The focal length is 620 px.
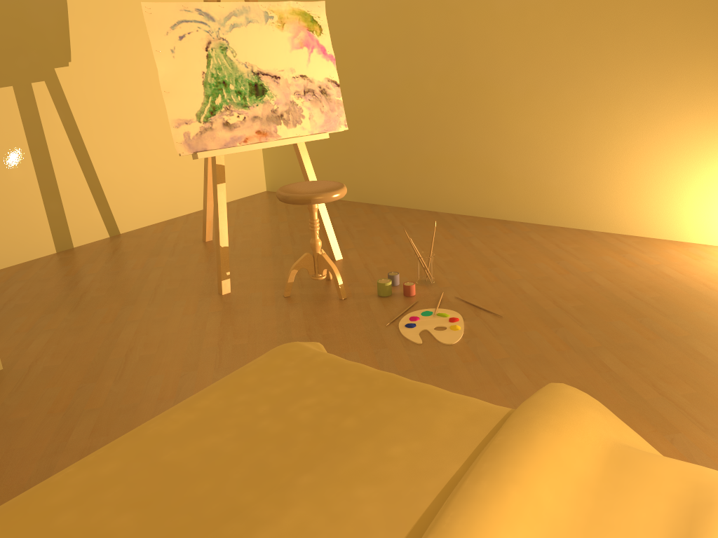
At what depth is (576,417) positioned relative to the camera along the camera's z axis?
1243 mm

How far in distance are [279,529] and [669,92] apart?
11.1ft

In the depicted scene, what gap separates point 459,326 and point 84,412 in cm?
154

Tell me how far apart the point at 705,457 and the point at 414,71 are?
3279 mm

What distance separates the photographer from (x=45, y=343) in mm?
2816

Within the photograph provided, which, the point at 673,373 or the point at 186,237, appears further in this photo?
the point at 186,237

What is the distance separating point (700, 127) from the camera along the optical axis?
3453 mm

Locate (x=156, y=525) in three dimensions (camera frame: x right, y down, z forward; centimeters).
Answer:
(-35, 45, 109)

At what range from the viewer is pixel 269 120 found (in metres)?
3.31

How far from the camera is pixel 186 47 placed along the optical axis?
3033mm

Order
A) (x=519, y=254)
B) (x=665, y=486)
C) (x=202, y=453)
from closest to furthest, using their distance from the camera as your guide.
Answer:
(x=665, y=486)
(x=202, y=453)
(x=519, y=254)

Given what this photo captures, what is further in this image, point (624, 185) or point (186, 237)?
point (186, 237)

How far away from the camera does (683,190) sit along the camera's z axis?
11.8ft

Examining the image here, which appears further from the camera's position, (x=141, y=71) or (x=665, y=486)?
(x=141, y=71)

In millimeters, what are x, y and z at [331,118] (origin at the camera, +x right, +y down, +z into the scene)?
(-158, -858, 3546)

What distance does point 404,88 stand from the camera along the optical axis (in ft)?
14.7

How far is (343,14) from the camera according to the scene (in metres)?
4.60

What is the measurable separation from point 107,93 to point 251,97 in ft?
5.16

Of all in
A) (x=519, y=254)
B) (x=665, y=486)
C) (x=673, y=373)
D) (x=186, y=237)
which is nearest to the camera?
(x=665, y=486)

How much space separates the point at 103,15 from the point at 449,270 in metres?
2.88

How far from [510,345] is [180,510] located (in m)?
1.72

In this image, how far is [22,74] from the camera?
3.80m

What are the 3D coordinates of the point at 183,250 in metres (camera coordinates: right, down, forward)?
(-1.14, -0.12, 4.05)
